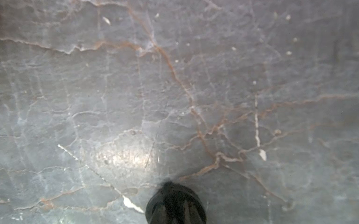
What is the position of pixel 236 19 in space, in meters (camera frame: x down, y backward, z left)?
(-0.039, -0.075, -0.026)

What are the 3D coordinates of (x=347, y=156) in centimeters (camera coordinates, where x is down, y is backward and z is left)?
(2.1, -8.1, -8.4)

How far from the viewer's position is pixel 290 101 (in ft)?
0.258

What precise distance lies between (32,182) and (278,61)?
165 millimetres

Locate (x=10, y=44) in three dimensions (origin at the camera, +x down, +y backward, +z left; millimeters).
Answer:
(-35, -87, 95)

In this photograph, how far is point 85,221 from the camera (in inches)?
4.17

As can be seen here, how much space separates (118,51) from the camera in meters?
0.082

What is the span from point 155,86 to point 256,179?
7.3cm

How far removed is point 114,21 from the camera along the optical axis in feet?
0.262

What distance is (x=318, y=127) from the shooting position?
8.0cm

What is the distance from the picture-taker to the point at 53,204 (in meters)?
0.106

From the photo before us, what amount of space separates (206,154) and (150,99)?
42 millimetres

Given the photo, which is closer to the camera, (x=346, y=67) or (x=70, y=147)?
(x=346, y=67)

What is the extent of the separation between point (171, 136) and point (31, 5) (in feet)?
0.318

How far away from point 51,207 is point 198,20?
0.483 ft

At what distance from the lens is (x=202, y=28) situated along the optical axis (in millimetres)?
77

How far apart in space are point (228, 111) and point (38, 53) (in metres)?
0.108

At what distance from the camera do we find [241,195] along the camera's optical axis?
9.0 cm

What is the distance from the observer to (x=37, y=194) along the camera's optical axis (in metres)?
0.106

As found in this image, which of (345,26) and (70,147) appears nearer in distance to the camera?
(345,26)
